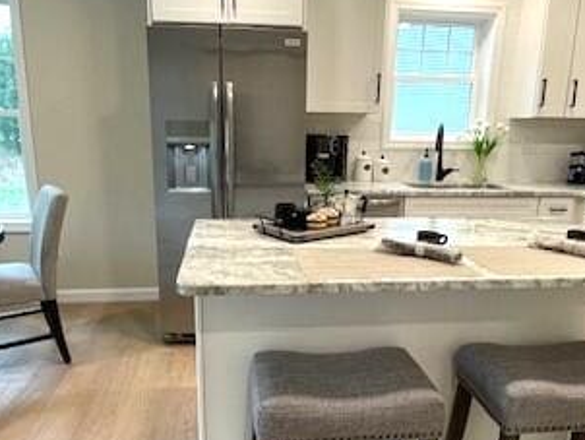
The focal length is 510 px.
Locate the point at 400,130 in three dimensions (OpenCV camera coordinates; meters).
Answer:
(0.81, -0.66, 3.91)

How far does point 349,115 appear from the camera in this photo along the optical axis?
12.3ft

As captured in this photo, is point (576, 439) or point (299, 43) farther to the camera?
point (299, 43)

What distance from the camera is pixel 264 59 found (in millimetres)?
2910

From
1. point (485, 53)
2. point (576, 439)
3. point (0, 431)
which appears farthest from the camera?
point (485, 53)

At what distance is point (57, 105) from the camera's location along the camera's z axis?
11.5ft

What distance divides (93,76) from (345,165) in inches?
72.4

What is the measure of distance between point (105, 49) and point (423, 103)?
2.30 metres

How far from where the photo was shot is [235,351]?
1.52 meters

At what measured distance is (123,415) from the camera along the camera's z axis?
2.30m

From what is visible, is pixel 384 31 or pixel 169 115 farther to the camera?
pixel 384 31

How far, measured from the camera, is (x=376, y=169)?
381 centimetres

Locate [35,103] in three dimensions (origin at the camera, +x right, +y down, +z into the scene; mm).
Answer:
(-1739, -771, 3495)

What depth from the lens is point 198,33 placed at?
9.30ft

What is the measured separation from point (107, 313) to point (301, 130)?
1.88 meters

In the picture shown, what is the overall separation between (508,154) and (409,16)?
127cm

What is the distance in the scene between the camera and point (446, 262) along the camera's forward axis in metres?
1.47

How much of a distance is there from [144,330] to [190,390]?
866 mm

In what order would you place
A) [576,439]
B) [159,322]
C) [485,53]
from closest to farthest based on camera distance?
[576,439], [159,322], [485,53]

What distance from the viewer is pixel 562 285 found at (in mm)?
1384

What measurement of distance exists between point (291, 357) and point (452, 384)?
1.91 feet

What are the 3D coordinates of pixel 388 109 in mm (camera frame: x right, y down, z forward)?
(703, -798, 3831)

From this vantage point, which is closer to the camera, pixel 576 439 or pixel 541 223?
pixel 576 439
